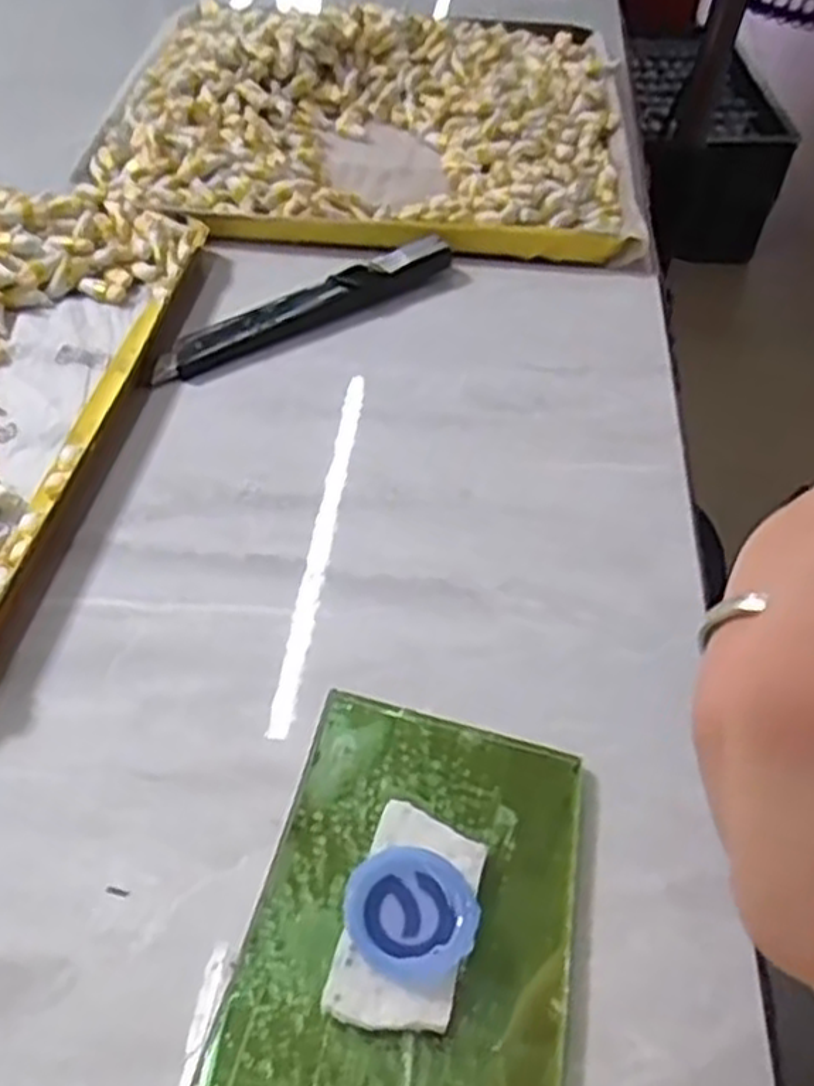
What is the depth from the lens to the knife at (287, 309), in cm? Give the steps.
Edge pixels: (153, 367), (450, 251)
Physical span across the line of sight ≈ 11.7 cm
Span in pixels = sqrt((450 - 153)^2 + (367 - 251)^2) = 319 px
Focal length ≈ 910 px
Depth = focal length * physical span / span in pixels = 910 * 11.7 / 319 = 33.4 cm
